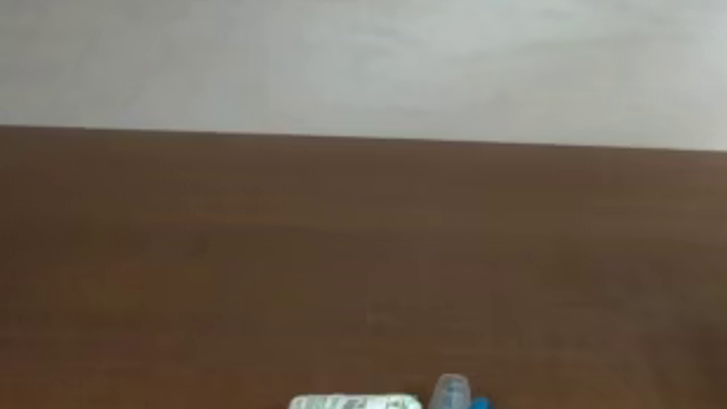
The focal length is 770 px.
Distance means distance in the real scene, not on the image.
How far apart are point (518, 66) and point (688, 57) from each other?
13.1 cm

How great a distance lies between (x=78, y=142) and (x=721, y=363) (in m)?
0.51

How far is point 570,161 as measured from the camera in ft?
1.94

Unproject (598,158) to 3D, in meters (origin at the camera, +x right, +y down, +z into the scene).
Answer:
(0.188, -0.037, 0.596)

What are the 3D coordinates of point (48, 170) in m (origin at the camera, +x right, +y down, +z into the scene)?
(-0.231, -0.024, 0.593)

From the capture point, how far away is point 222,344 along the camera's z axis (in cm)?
40.0

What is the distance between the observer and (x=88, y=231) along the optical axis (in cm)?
50.8

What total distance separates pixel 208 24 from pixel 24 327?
0.933 ft

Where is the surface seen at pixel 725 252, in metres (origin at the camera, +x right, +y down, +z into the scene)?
(0.232, 0.031, 0.466)

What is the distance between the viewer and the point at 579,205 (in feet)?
1.73

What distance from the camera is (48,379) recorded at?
380 millimetres

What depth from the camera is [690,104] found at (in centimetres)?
58.8

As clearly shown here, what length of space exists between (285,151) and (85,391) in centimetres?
28.8

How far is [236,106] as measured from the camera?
63.9 centimetres

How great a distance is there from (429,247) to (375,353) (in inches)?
4.26

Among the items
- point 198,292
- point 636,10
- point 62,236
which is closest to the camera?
point 198,292

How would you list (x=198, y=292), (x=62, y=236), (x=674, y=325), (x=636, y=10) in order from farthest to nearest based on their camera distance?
1. (x=636, y=10)
2. (x=62, y=236)
3. (x=198, y=292)
4. (x=674, y=325)

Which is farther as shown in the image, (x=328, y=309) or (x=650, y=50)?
(x=650, y=50)

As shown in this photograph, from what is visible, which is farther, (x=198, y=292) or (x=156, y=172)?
(x=156, y=172)

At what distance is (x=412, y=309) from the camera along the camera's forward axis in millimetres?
422

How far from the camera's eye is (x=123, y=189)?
56.3 cm

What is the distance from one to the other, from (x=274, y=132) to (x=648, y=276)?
33.2 centimetres

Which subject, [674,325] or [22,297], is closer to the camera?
[674,325]
